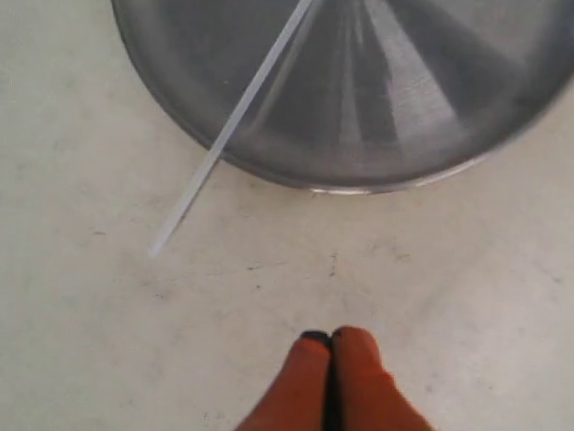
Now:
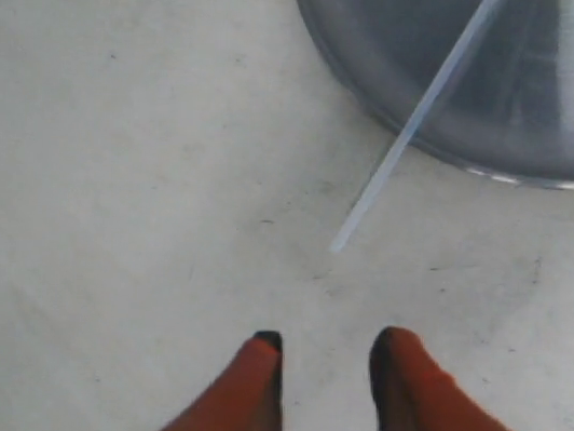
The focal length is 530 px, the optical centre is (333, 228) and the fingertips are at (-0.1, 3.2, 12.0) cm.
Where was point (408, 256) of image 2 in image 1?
[228, 258]
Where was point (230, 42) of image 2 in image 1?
[61, 68]
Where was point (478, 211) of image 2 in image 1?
[286, 216]
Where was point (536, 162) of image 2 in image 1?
[329, 172]
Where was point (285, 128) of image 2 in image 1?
[114, 146]
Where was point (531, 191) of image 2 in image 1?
[329, 197]
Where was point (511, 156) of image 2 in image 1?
[309, 167]
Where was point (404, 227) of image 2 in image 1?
[223, 233]
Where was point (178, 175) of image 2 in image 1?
[11, 191]
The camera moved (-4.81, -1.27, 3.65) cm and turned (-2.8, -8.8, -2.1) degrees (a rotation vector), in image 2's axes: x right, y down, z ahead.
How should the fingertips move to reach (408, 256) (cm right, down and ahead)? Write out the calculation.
Same point in image 1: (228, 258)
Lens distortion: small
Without the rotation = (228, 258) rotated by (2.8, 8.8, 2.1) degrees = (310, 229)
Disparity in x = 310 - 408 = -98 px
Pixels from centre = 310 - 333 = -23 px
Depth = (focal length * move right - pixels from centre * move ahead) / disparity = (530 * (-4.81) - (-23) * 3.65) / (-98) = (-2549.3 - (-83.95)) / (-98) = -2465.35 / (-98) = 25.2 cm
Right of the camera = (x - centre x) * depth / focal length = (408 - 333) * 25.2 / 530 = 3.6 cm
Down from the camera = (y - centre y) * depth / focal length = (256 - 228) * 25.2 / 530 = 1.3 cm
From the fingertips = (right, down, depth) - fingertips = (3.6, 1.3, 25.2) - (-0.1, 3.2, 12.0) = (3.7, -1.9, 13.2) cm
Is that point where the fingertips would close? no
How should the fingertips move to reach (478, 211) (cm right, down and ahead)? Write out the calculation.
Same point in image 1: (286, 216)
Lens distortion: small
Without the rotation = (286, 216) rotated by (2.8, 8.8, 2.1) degrees = (369, 190)
Disparity in x = 369 - 478 = -109 px
Pixels from centre = 369 - 333 = 36 px
Depth = (focal length * move right - pixels from centre * move ahead) / disparity = (530 * (-4.81) - 36 * 3.65) / (-109) = (-2549.3 - 131.4) / (-109) = -2680.7 / (-109) = 24.6 cm
Right of the camera = (x - centre x) * depth / focal length = (478 - 333) * 24.6 / 530 = 6.7 cm
Down from the camera = (y - centre y) * depth / focal length = (211 - 228) * 24.6 / 530 = -0.8 cm
From the fingertips = (right, down, depth) - fingertips = (6.7, -0.8, 24.6) - (-0.1, 3.2, 12.0) = (6.8, -4.0, 12.6) cm
Is that point where the fingertips would close? no
